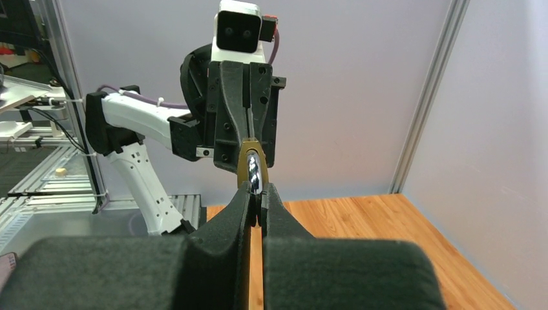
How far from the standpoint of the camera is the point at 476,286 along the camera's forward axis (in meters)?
0.68

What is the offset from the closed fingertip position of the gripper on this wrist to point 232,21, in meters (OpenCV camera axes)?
(-0.030, -0.142, 0.108)

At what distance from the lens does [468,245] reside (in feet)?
2.51

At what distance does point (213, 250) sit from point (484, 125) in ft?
2.88

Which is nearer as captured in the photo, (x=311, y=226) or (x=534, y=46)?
(x=534, y=46)

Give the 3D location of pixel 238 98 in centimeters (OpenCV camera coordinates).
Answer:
(-2.9, -4.8, 24.5)

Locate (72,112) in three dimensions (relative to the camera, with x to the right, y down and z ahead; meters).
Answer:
(-0.492, -0.102, 0.682)

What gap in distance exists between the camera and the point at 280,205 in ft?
0.35

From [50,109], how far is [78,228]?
0.32 m

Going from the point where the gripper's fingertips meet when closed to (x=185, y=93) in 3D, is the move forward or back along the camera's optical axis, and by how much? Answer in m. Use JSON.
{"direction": "forward", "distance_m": 0.219}

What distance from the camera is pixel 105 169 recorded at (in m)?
0.81

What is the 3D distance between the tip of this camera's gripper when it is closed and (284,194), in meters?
0.84

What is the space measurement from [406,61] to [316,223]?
1.835ft

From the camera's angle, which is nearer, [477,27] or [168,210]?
[168,210]

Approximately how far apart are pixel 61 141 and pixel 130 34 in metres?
0.74

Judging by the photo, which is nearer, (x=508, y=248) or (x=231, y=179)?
(x=508, y=248)

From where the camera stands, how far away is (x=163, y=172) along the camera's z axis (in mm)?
870

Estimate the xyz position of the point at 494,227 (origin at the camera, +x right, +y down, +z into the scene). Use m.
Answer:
(0.561, 0.186, 0.692)

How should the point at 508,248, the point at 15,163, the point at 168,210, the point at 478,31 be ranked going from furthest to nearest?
the point at 15,163
the point at 478,31
the point at 508,248
the point at 168,210

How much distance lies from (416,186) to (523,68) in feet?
1.52

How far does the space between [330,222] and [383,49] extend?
1.765 ft

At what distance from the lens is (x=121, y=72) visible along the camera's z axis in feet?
2.32

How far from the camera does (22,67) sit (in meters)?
4.68

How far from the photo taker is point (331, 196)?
40.27 inches

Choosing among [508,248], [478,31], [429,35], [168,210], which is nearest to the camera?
[168,210]

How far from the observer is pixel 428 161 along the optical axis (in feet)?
2.96

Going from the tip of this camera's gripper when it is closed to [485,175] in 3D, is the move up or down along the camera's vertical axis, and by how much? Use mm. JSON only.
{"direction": "down", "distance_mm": 38}
